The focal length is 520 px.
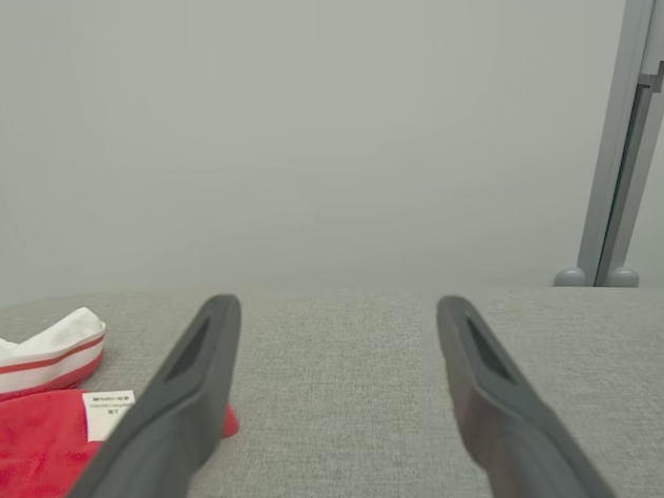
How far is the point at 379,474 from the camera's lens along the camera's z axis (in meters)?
0.23

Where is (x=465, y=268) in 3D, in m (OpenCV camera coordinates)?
(0.187, 0.028, 0.704)

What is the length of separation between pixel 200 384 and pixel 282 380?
23.1 centimetres

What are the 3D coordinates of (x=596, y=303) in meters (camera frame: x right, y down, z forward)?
(0.203, 0.042, 0.381)

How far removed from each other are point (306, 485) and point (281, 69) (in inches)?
20.07

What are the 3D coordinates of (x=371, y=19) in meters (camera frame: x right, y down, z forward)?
(0.046, -0.259, 0.590)

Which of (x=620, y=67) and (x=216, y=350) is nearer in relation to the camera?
(x=216, y=350)

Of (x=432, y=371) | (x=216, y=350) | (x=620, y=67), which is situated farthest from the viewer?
(x=620, y=67)

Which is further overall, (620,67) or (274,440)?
(620,67)

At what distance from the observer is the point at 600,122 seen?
606 millimetres

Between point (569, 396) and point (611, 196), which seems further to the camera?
point (611, 196)

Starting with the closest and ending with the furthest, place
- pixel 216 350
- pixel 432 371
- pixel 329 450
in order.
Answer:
pixel 216 350 < pixel 329 450 < pixel 432 371

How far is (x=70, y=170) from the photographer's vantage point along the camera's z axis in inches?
27.95

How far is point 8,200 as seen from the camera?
740mm

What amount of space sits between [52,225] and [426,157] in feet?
1.76

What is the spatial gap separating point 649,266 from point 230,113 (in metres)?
0.59

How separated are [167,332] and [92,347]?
0.194ft

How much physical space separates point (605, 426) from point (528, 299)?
0.15m

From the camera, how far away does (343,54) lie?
60.9 centimetres

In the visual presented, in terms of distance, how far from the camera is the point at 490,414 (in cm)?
7.5

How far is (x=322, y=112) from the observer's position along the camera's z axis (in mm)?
640

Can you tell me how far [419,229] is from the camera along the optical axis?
0.69 m

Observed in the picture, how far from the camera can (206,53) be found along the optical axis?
62.6cm
